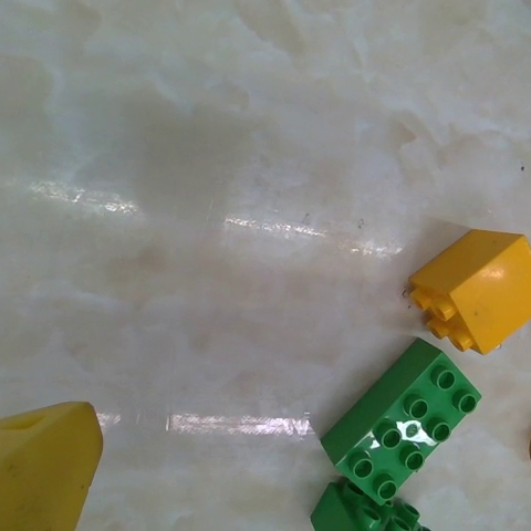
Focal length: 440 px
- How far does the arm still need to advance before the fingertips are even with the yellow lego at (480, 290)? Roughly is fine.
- Around 7 centimeters
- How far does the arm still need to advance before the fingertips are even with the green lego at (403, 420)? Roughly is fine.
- Around 6 centimeters
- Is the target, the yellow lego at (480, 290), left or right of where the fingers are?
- Right
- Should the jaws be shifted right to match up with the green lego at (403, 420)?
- Yes
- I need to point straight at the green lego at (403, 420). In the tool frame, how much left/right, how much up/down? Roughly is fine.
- Right 4 centimeters, then down 6 centimeters
